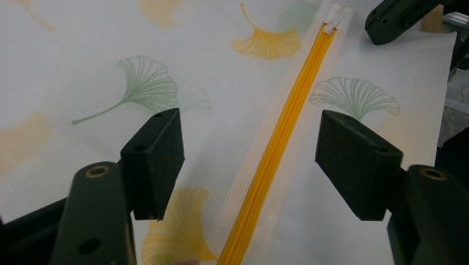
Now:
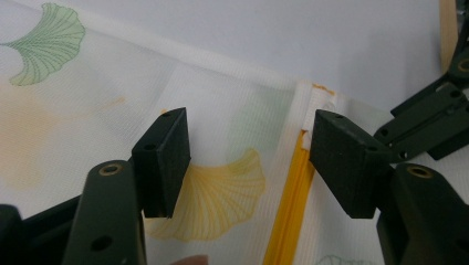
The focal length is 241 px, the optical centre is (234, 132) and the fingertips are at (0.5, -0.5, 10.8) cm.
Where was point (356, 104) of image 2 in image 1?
[359, 14]
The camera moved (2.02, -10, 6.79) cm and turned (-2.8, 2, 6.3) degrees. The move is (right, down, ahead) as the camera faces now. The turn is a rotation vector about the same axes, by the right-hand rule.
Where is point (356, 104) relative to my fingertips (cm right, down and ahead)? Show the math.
Match in image 1: (359, 14)
Lens distortion: small
With the camera's turn undone = (359, 14) rotated by (2.8, -2, -6.3) degrees = (337, -12)
Shift in y = -12 - 104 = -116 px
Pixels from centre = -12 - 132 = -144 px
Depth = (focal length * move down - pixels from centre * move ahead) / shift = (241 * (-10) - (-144) * 6.79) / (-116) = (-2410 - (-977.76)) / (-116) = -1432.24 / (-116) = 12.3 cm
Right of the camera = (x - centre x) * depth / focal length = (356 - 234) * 12.3 / 241 = 6.2 cm
Down from the camera = (y - centre y) * depth / focal length = (104 - 132) * 12.3 / 241 = -1.4 cm
Offset = (right, down, depth) - fingertips = (6.2, -1.4, 12.3) - (0.5, -0.5, 10.8) = (5.7, -0.9, 1.5) cm
Would closing now pinch that exact spot? no
